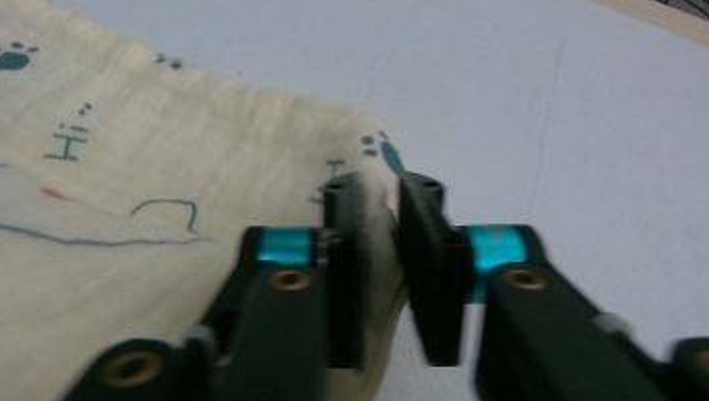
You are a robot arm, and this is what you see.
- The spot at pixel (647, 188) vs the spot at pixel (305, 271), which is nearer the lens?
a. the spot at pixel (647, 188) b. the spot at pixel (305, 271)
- b
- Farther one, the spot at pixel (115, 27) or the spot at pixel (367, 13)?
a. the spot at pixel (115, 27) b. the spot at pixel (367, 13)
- b
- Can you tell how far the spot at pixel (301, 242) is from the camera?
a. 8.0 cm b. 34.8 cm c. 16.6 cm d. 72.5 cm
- a
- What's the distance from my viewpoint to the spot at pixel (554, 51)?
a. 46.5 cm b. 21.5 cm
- b
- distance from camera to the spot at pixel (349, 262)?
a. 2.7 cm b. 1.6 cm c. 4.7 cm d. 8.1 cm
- d
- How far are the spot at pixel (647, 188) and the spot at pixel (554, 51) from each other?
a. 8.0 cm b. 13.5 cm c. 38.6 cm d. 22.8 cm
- a
